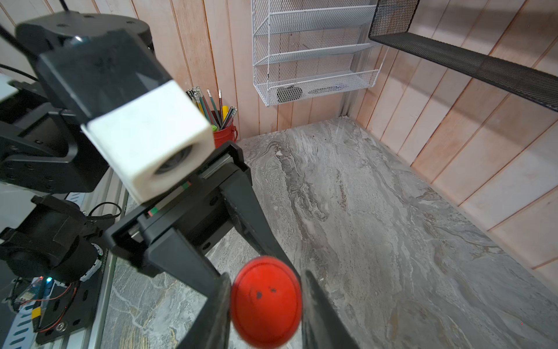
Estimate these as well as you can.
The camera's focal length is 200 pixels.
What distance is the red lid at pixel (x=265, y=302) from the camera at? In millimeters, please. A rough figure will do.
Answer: 84 millimeters
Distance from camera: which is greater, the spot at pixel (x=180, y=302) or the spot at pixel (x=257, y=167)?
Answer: the spot at pixel (x=257, y=167)
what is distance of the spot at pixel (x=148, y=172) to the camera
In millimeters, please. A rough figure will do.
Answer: 63 millimeters
